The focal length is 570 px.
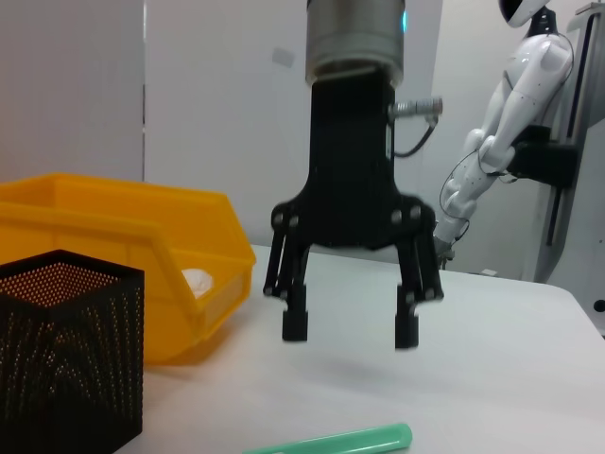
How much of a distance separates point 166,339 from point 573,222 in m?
1.807

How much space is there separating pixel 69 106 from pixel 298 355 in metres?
0.557

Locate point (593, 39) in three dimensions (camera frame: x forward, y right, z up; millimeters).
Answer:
(1793, 917, 589)

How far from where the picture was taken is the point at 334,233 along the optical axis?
0.358 m

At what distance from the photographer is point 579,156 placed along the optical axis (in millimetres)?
1879

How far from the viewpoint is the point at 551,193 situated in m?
2.015

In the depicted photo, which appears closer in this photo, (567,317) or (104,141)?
(567,317)

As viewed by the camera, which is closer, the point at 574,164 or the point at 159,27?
the point at 159,27

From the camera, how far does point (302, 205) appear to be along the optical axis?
0.368m

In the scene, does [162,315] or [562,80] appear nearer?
[162,315]

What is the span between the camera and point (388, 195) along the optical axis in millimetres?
348

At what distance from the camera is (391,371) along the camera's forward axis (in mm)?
483

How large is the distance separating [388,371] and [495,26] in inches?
87.38

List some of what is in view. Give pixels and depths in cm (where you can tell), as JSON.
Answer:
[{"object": "trash can", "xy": [124, 246], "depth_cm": 43.1}, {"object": "green stick", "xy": [331, 441]}, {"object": "pen holder", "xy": [66, 351], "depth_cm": 30.2}, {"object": "paper ball", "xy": [199, 280], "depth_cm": 52.7}]

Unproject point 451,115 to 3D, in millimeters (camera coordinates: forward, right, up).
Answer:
(2474, 665, 488)

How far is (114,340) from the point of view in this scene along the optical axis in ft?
1.098

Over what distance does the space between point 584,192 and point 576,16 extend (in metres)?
0.575

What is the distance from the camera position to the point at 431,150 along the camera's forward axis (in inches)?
99.34
